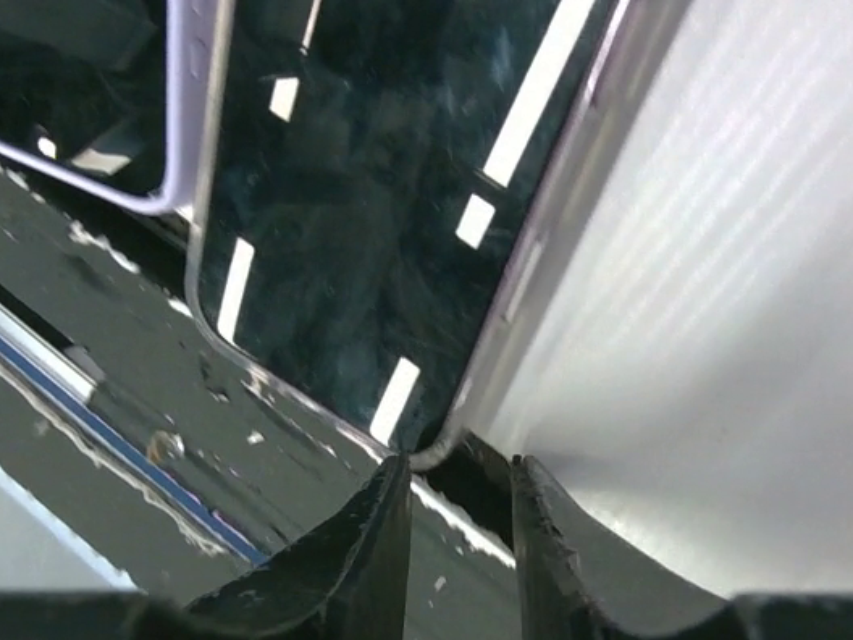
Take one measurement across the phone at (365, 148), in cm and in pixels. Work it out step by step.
Physical span: about 8.0 cm
Endpoints: (212, 77), (573, 246)
Span in the image = sqrt((573 - 212)^2 + (246 - 77)^2) = 399 px
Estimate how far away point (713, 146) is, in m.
0.111
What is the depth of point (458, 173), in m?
0.124
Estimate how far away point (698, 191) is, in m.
0.115
